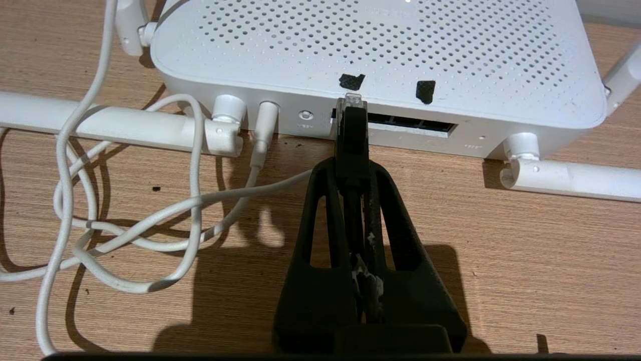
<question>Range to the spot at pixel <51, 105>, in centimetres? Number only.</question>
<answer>13.1</answer>
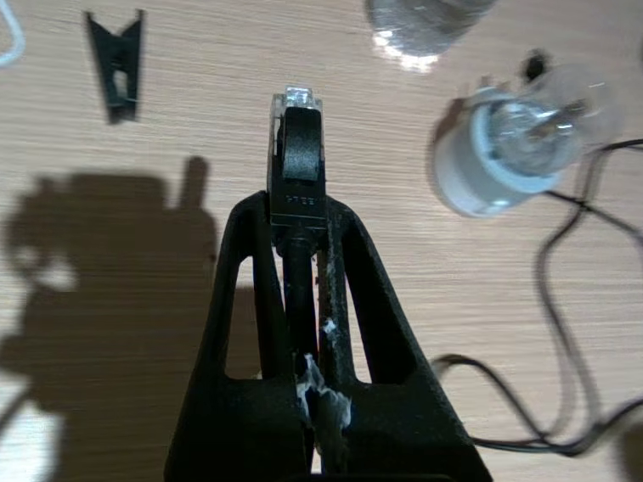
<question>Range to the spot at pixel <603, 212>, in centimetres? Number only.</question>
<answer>43.2</answer>
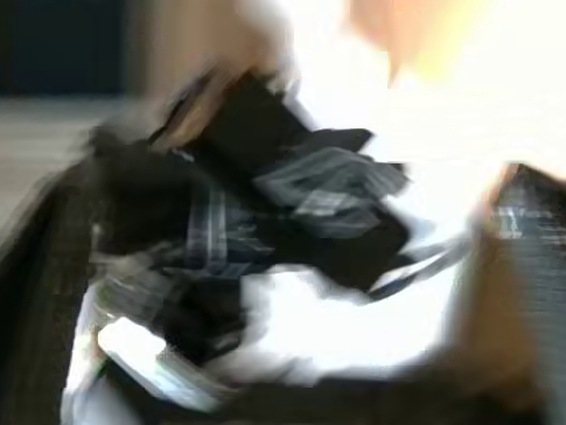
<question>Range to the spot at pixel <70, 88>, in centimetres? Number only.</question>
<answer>267.8</answer>
